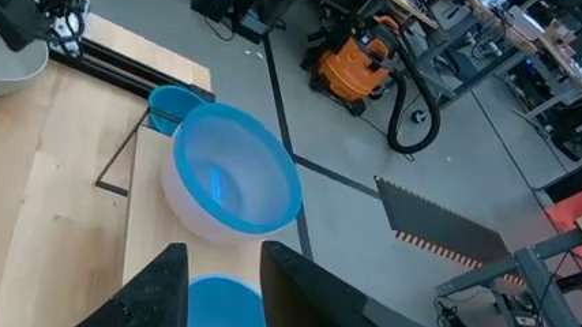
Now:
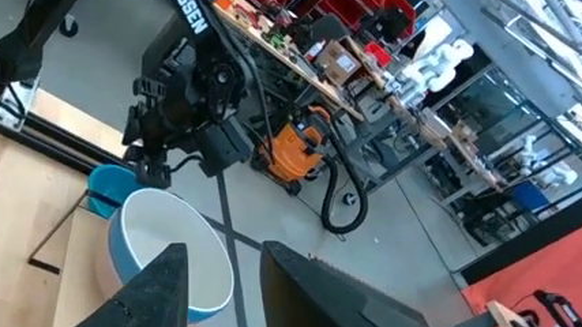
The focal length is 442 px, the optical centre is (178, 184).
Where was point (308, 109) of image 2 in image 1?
[373, 20]
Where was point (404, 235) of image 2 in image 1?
[480, 152]
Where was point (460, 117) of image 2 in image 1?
[554, 16]
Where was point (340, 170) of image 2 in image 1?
[408, 86]
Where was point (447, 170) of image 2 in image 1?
[535, 79]
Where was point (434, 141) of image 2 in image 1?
[521, 44]
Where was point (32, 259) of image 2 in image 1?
[99, 182]
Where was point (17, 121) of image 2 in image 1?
[72, 48]
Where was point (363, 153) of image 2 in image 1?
[435, 65]
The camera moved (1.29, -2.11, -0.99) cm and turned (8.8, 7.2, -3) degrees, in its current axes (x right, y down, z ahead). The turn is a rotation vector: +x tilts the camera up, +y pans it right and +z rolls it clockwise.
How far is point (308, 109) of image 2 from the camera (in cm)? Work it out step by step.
Match in image 1: (373, 20)
Lens distortion: small
Corrected for the turn = (373, 20) rotated by (-8.8, -7.2, 3) degrees = (309, 107)
Disparity in y = 107 - 109 = -2 px, too small to triangulate
Depth ≈ 330.2 cm
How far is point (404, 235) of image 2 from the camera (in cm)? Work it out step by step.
Match in image 1: (480, 152)
Lens distortion: small
Corrected for the turn = (480, 152) rotated by (-8.8, -7.2, 3) degrees = (405, 233)
Disparity in y = 233 - 235 = -2 px, too small to triangulate
Depth ≈ 459.5 cm
